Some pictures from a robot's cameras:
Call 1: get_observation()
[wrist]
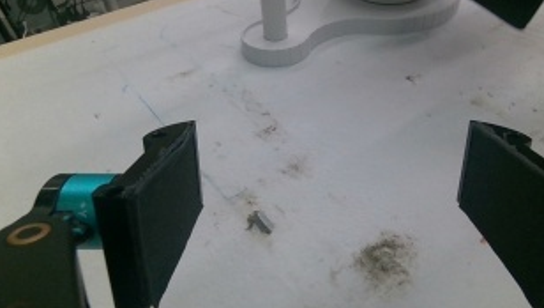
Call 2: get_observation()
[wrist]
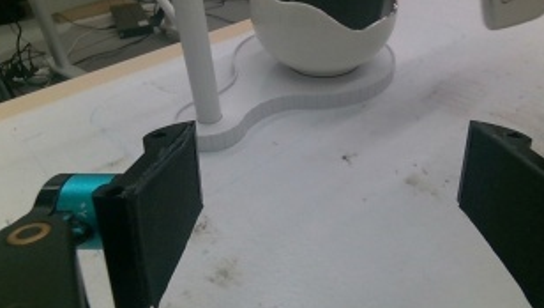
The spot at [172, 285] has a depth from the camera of 21.7 centimetres.
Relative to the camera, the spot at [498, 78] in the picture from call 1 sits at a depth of 28.2 centimetres.
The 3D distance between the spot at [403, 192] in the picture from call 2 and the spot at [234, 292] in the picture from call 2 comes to 13.1 centimetres.
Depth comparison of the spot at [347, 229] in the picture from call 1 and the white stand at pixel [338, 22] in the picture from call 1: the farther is the white stand at pixel [338, 22] in the picture from call 1.
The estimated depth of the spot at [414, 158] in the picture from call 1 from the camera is 23.1 centimetres.
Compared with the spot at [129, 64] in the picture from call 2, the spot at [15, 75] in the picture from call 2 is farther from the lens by 134.2 centimetres.
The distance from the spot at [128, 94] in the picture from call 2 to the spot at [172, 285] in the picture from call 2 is 22.7 centimetres.
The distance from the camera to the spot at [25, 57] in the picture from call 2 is 188.8 centimetres.
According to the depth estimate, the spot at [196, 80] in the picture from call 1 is 30.6 centimetres from the camera.
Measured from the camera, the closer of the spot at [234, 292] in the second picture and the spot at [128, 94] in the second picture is the spot at [234, 292] in the second picture.
